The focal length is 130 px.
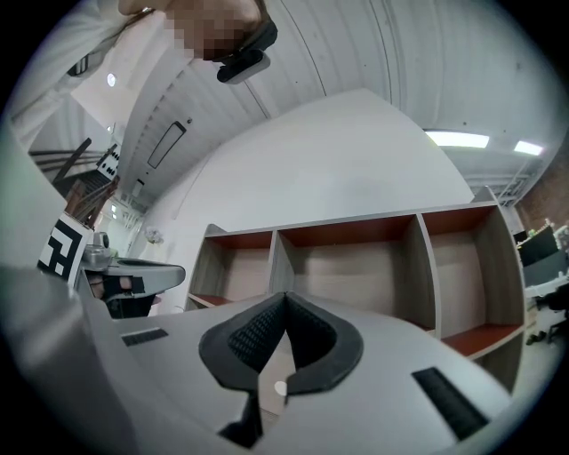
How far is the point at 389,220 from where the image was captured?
25.1 cm

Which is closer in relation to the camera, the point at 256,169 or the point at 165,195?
the point at 256,169

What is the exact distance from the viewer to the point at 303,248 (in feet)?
1.378

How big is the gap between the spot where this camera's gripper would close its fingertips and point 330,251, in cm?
31.1

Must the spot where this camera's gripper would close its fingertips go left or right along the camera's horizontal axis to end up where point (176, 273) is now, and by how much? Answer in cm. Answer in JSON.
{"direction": "left", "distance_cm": 12.5}

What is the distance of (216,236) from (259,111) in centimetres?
178.8

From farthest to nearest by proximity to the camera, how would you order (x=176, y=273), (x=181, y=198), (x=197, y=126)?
(x=197, y=126)
(x=181, y=198)
(x=176, y=273)

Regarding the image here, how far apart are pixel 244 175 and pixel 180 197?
116.1cm

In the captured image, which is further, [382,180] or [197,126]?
[197,126]

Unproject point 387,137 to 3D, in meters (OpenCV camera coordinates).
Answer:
(0.509, -0.449, 0.506)

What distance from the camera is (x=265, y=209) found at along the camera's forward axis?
599 millimetres

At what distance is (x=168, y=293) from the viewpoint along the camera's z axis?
64.6 cm

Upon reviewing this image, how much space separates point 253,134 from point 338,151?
110.2 cm

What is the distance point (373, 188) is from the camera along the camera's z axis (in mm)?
422

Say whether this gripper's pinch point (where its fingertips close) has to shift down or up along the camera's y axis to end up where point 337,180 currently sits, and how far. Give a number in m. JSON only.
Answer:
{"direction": "up", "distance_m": 0.237}

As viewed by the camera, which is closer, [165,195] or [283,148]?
[283,148]

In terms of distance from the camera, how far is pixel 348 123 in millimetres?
678

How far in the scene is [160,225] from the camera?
1.330 meters

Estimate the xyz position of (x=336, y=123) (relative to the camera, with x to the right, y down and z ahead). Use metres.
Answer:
(0.338, -0.692, 0.736)

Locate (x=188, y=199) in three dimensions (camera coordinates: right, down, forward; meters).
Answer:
(-0.975, -0.271, 1.167)

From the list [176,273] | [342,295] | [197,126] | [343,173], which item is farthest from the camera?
[197,126]

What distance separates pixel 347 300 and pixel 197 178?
1784 mm

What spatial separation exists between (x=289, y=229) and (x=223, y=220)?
0.510 meters

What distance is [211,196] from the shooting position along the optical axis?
0.930 m

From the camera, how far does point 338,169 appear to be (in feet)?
1.749

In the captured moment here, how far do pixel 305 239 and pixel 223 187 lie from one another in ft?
2.609

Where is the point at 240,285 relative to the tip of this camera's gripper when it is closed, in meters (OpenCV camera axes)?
(-0.158, 0.163, 0.345)
